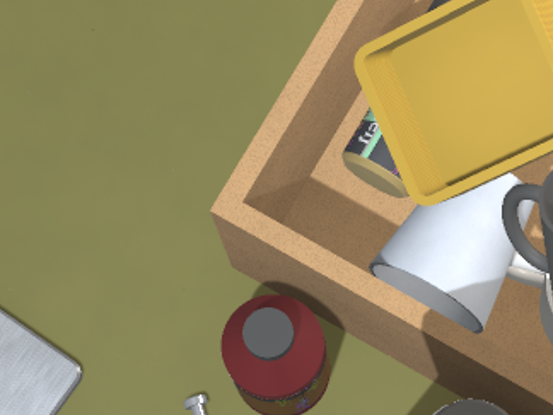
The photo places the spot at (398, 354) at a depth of 5.0ft.
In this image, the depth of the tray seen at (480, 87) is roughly 4.7ft.
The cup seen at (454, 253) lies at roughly 4.7ft from the camera.
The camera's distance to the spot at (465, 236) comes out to 4.7ft.
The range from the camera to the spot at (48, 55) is 5.3ft.
